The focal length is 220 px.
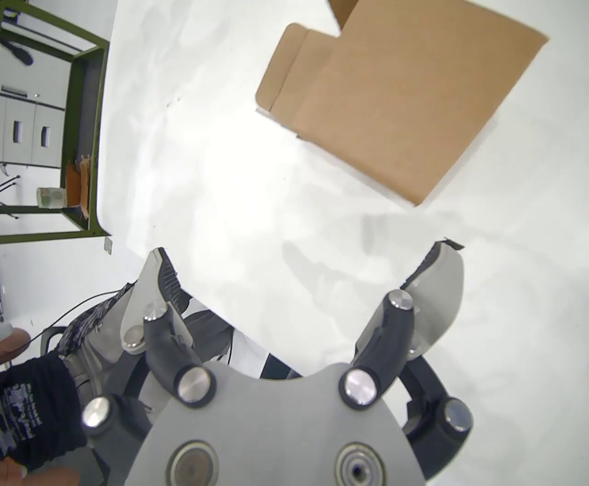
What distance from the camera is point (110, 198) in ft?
1.31

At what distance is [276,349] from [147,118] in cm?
37.0

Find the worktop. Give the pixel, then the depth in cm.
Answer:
(222, 194), 26.6 cm

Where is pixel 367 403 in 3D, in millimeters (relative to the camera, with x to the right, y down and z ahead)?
(21, 43, 52)

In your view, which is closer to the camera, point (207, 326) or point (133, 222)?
point (133, 222)

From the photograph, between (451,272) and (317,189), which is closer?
(451,272)

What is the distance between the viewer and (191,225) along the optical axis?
0.982ft

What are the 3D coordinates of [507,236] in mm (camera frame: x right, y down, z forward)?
(159, 3, 141)

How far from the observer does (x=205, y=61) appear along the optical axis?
10.01 inches

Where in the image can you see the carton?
[405, 101]

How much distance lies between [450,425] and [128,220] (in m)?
0.46

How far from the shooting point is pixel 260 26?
0.704ft

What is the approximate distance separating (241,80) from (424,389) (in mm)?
289

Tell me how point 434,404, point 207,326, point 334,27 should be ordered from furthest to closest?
point 207,326 > point 334,27 > point 434,404

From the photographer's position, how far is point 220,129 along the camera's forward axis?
0.838 ft

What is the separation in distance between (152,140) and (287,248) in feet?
0.86

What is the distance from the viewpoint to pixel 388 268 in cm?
18.5

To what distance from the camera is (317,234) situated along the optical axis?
0.701ft

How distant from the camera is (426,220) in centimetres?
16.6
